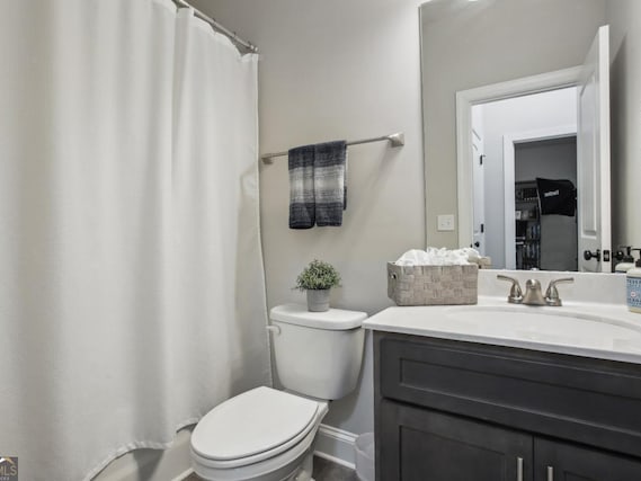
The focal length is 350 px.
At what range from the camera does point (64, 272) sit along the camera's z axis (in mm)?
1044

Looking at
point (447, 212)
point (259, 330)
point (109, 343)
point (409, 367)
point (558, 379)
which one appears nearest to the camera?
point (558, 379)

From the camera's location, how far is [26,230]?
997mm

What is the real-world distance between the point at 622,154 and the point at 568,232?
0.29 meters

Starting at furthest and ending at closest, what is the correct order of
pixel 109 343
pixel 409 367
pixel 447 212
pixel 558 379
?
pixel 447 212 > pixel 109 343 > pixel 409 367 > pixel 558 379

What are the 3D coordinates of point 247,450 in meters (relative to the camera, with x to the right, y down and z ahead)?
(-0.22, 0.63, 1.05)

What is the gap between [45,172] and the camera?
3.35ft

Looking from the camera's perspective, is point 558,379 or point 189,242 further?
point 189,242

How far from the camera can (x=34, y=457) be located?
1.00 metres

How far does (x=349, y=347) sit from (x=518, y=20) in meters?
1.40

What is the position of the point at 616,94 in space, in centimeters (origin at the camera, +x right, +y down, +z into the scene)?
(96, -48, 119)

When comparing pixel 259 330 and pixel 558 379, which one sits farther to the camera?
pixel 259 330

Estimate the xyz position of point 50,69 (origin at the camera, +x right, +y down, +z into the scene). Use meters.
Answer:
(-0.81, -0.51, 1.03)

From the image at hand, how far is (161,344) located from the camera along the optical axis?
51.6 inches

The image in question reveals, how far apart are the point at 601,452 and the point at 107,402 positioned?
137cm

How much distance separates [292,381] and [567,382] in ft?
3.38

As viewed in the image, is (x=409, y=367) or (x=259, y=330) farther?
(x=259, y=330)

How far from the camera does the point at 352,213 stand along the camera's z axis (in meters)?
1.63

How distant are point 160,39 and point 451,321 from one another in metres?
1.46

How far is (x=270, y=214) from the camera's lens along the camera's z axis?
1.85 metres

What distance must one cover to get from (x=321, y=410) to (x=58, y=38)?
1.52 meters

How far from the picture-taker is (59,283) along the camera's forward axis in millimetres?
1031

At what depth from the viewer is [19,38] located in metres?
0.98
